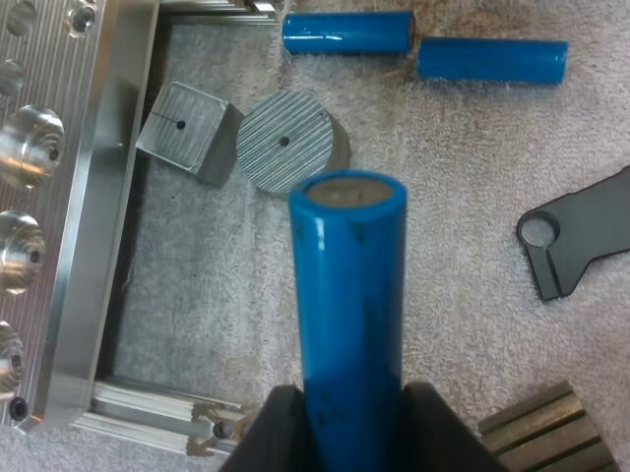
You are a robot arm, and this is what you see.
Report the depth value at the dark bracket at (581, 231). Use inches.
9.9 in
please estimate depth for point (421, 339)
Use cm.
27.8 cm
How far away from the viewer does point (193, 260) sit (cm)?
32.0 cm
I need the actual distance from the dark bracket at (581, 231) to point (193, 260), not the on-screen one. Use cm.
19.0 cm
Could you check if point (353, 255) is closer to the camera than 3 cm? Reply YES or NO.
NO
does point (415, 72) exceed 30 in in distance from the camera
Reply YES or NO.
NO
